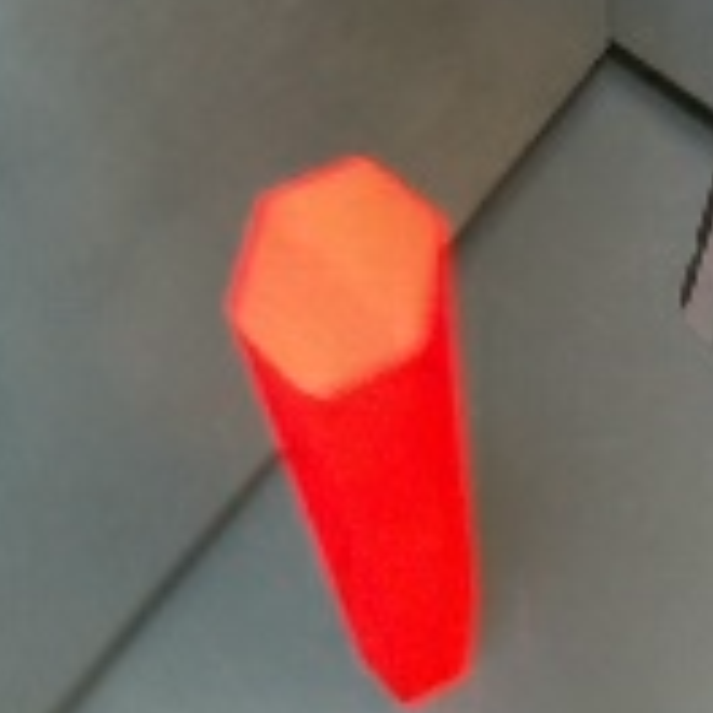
> Compute the depth of pixel x=89, y=483 in camera coordinates.
About 28.4 cm.
> From this vantage point, how far off is pixel x=467, y=143?
About 33.5 cm.
> What's the distance from my viewpoint to pixel x=391, y=569?
About 20.6 cm.
> At what distance from the camera does pixel x=94, y=510 appear?
About 28.6 cm.
> Could you tell me how far apart pixel x=89, y=483 and pixel x=467, y=143 really are?
About 16.7 cm.
